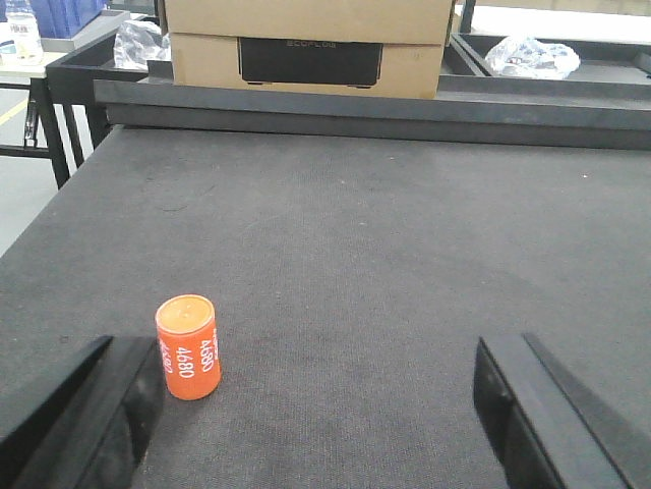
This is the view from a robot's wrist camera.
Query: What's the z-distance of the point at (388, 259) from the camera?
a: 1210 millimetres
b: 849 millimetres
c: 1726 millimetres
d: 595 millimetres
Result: d: 595 millimetres
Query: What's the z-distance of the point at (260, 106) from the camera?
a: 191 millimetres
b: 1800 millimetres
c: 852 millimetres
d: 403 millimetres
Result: c: 852 millimetres
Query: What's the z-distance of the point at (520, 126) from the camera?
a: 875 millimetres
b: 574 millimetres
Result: a: 875 millimetres
